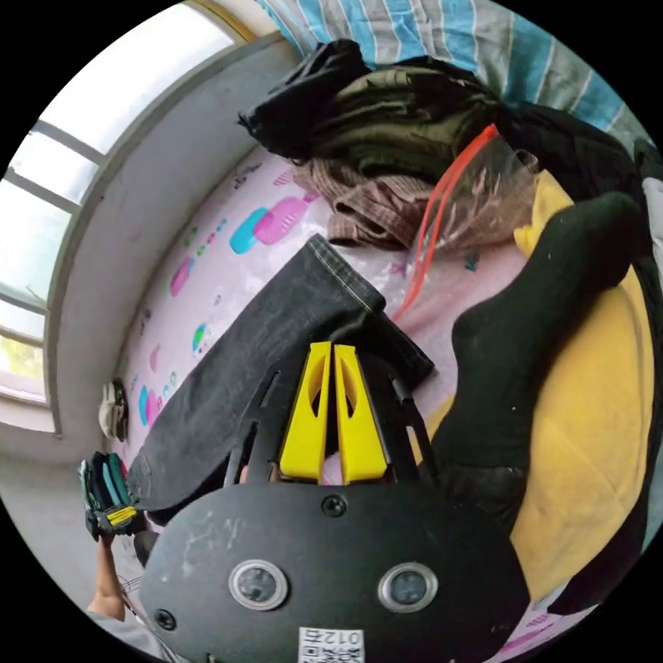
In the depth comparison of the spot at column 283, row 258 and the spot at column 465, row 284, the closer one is the spot at column 465, row 284.
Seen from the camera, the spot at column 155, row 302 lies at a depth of 0.829 metres.
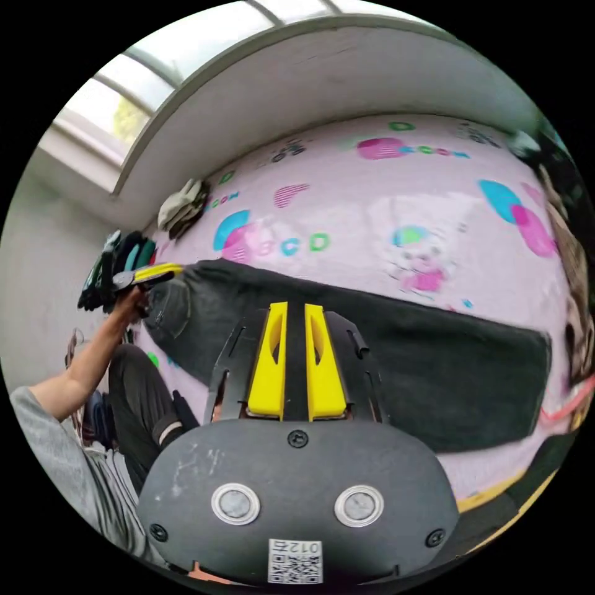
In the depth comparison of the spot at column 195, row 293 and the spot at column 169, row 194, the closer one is the spot at column 195, row 293.
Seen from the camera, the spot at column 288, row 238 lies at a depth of 0.431 metres.
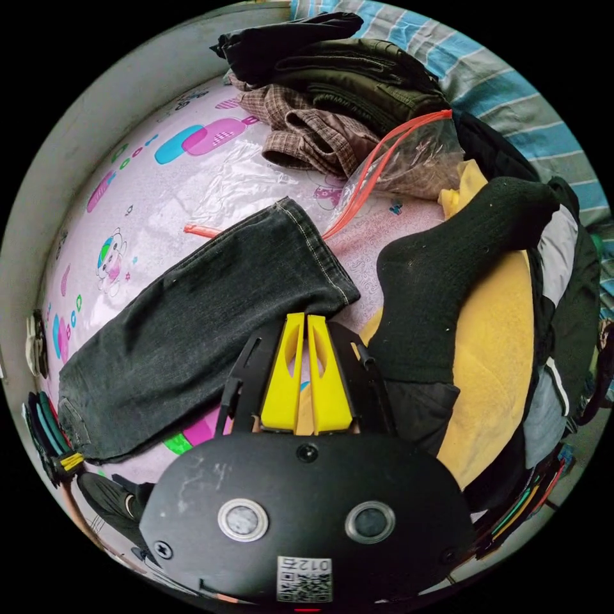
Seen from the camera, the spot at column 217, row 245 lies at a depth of 0.261 metres.
